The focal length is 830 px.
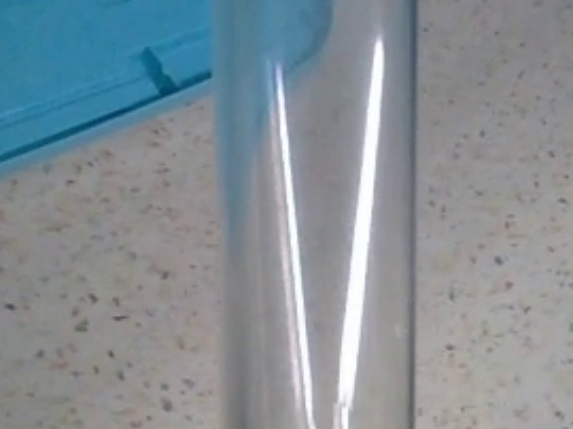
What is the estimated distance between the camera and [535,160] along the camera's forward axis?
13.82 inches

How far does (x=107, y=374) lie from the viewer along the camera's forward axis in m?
0.241

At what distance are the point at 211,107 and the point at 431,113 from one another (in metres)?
0.095

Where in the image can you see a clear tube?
(317, 204)

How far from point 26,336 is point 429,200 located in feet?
0.519

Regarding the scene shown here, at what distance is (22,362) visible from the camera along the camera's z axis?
0.234 m

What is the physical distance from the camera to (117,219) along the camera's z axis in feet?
0.874

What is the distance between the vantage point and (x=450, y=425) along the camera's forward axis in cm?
27.4

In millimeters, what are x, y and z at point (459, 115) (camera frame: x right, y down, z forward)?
(72, -41, 347)

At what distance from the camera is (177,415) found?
242mm

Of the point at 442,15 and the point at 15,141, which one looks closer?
the point at 15,141

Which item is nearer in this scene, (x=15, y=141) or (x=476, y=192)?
(x=15, y=141)

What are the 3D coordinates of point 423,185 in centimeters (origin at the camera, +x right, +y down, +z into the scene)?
(5.3, -1.1, 32.1)

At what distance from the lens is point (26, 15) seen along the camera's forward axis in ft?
0.933

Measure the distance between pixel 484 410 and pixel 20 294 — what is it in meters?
0.159

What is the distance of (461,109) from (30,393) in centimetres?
21.0

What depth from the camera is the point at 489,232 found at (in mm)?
322

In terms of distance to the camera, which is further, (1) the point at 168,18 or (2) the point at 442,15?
(2) the point at 442,15
